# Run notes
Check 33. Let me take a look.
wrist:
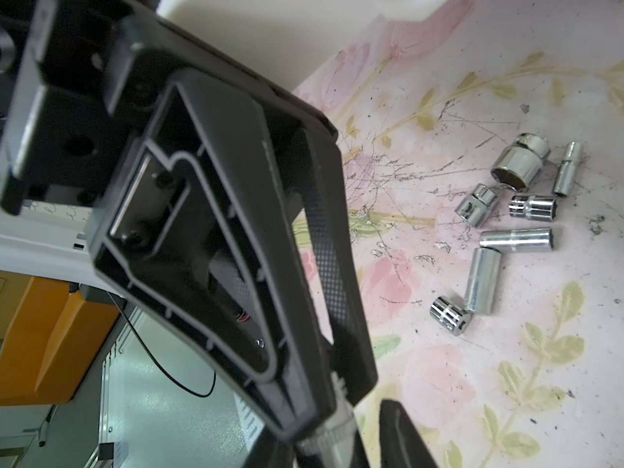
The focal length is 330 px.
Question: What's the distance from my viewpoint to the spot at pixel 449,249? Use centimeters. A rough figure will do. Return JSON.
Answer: {"result_cm": 29}

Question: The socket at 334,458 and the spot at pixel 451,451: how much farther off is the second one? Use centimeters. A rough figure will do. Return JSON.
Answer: {"result_cm": 17}

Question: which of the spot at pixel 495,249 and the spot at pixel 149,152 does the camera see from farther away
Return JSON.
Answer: {"result": "spot at pixel 495,249"}

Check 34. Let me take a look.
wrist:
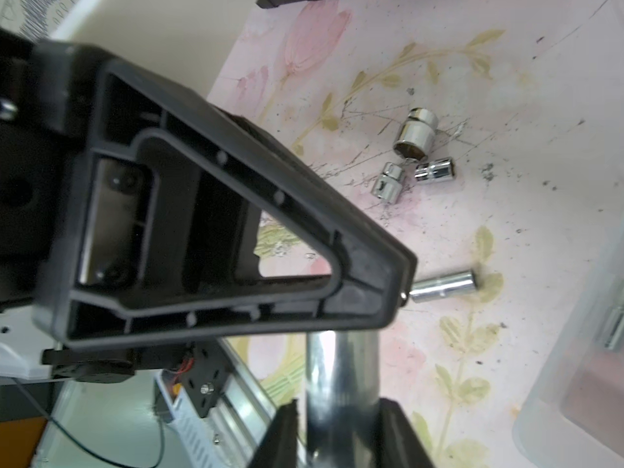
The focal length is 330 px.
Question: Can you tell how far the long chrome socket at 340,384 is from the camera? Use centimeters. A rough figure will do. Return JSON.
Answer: {"result_cm": 8}

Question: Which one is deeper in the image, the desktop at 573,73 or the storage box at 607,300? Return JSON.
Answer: {"result": "desktop"}

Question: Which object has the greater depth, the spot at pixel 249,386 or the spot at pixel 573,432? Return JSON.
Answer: {"result": "spot at pixel 249,386"}

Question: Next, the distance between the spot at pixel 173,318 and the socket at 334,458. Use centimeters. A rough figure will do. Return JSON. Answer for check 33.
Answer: {"result_cm": 5}

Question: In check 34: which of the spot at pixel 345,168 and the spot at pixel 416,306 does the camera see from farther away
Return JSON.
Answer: {"result": "spot at pixel 345,168"}

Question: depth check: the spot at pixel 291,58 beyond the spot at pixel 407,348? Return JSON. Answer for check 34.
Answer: {"result": true}

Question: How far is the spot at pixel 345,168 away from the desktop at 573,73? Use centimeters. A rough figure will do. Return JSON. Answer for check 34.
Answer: {"result_cm": 20}

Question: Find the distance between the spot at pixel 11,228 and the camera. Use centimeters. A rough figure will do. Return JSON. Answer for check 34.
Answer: {"result_cm": 8}

